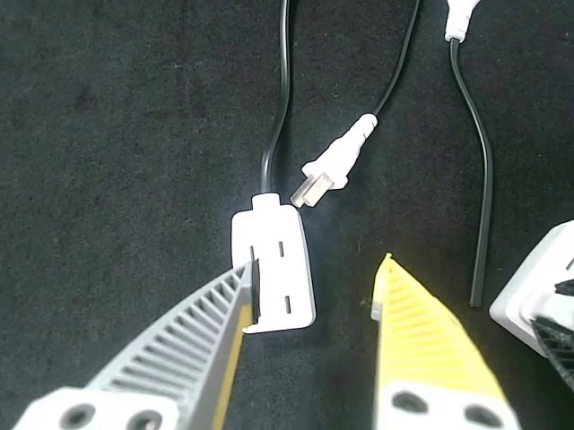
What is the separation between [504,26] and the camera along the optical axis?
0.649 ft

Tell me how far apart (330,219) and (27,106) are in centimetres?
16.8

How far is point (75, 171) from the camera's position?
0.20 m

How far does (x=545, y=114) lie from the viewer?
185 mm

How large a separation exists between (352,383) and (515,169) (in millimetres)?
115

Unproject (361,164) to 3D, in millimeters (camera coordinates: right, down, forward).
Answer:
(39, -21, 187)

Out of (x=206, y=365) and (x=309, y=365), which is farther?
(x=309, y=365)

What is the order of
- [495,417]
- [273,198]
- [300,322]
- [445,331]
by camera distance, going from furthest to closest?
1. [273,198]
2. [300,322]
3. [445,331]
4. [495,417]

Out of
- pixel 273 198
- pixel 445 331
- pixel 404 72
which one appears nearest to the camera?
pixel 445 331

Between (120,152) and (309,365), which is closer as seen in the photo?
(309,365)

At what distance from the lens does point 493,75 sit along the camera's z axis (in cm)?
19.2

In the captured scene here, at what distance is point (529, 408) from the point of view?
0.16 meters

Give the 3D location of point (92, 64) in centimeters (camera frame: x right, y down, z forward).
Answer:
(-9.7, -7.7, 21.6)

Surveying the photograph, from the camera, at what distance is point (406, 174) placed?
183 mm

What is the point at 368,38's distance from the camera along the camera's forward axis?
20.3cm

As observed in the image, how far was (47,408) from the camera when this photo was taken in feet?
0.23

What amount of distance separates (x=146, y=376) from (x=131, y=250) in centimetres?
11.3

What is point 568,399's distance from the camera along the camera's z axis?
0.508 feet

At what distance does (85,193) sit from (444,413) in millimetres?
180

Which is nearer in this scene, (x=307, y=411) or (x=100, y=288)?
(x=307, y=411)

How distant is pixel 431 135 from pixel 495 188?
0.117 feet

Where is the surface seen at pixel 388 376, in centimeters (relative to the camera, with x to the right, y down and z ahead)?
(2.3, 3.5, 8.5)

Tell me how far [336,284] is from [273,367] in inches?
1.69
